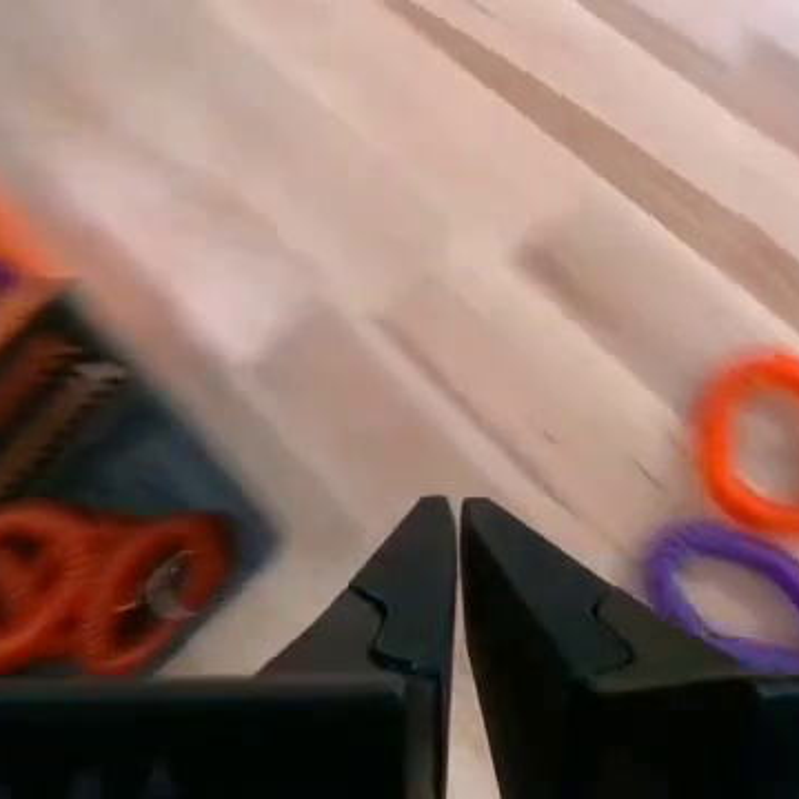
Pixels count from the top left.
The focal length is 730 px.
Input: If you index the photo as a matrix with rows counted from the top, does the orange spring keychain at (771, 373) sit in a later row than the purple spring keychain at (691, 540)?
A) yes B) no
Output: B
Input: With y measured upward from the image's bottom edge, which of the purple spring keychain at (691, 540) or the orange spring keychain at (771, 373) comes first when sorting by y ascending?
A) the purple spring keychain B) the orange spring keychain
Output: A
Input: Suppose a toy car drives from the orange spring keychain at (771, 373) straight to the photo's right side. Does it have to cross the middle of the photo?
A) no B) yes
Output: A
